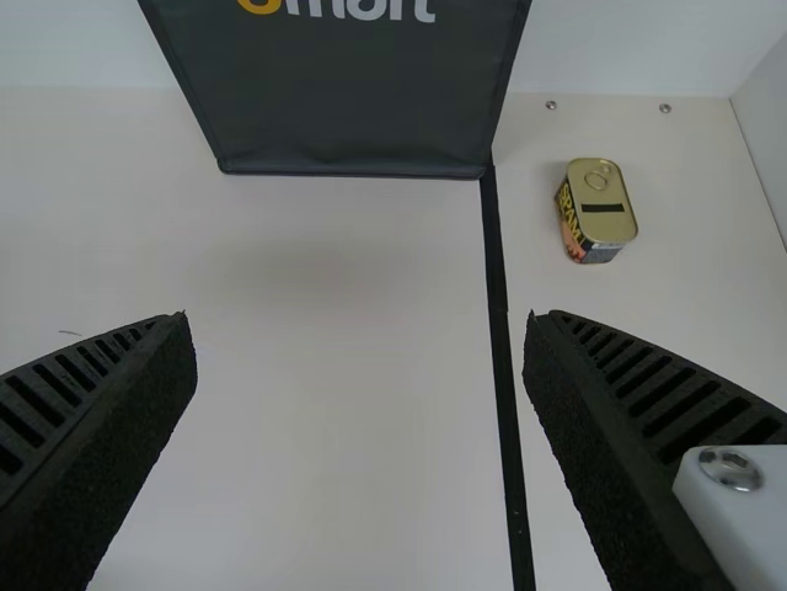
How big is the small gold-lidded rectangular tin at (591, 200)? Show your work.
Real span ≈ 10.7 cm
Edge pixels: (580, 159), (608, 262)
Span in the image = √((608 − 580)² + (262 − 159)²) = 107 px
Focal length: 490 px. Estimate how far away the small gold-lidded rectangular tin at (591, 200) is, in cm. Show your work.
Distance = focal length × real span ÷ span in the image = 490 × 10.7 ÷ 107 = 49.0 cm
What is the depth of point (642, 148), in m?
0.556
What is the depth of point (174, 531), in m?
0.382
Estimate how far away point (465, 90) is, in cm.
42.9
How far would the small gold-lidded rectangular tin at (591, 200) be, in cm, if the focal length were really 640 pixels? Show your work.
Distance = focal length × real span ÷ span in the image = 640 × 10.7 ÷ 107 = 64.0 cm
